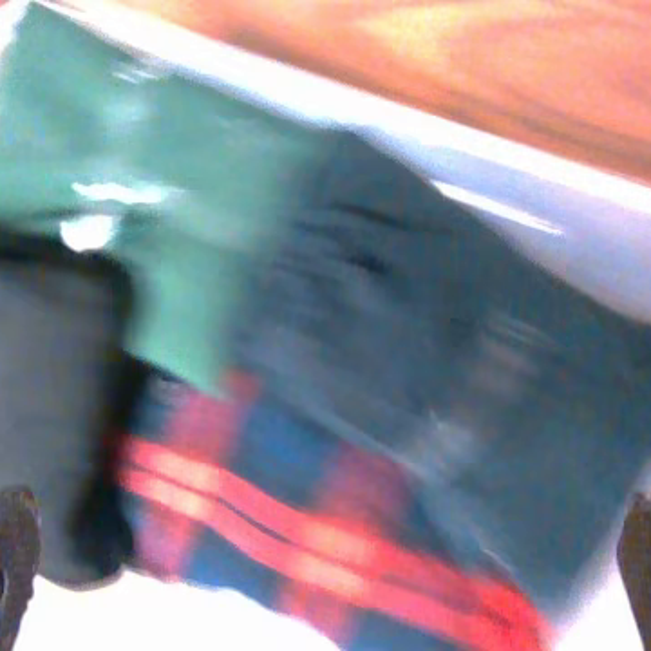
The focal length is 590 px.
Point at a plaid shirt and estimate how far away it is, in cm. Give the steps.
Position in the image: (275, 514)
Edge pixels: (127, 446), (527, 600)
Apparent size = √((527 − 127)² + (600 − 446)²) = 429 px
True size ≈ 18.0 cm
Distance from the camera = focal length × true size / apparent size = 590 × 18.0 / 429 = 24.8 cm
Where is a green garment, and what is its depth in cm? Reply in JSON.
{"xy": [111, 141], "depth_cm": 24.9}
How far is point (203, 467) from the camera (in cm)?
25.7
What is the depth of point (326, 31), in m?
0.41
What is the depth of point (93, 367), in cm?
23.3
